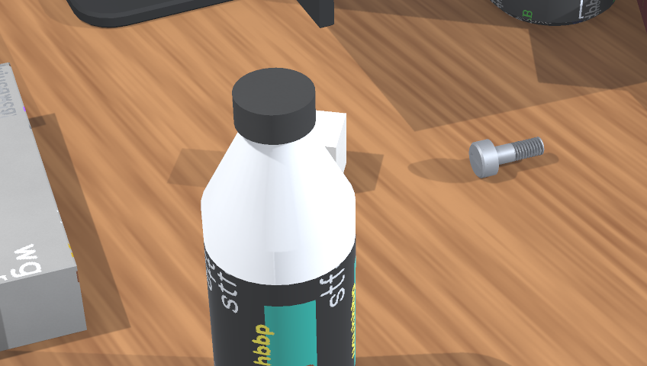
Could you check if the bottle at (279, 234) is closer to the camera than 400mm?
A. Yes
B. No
B
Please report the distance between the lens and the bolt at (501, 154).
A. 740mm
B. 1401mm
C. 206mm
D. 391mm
A
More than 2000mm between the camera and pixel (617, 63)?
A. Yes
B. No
B
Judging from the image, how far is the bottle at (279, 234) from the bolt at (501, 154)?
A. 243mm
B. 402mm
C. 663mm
A
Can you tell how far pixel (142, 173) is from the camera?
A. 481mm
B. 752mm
B
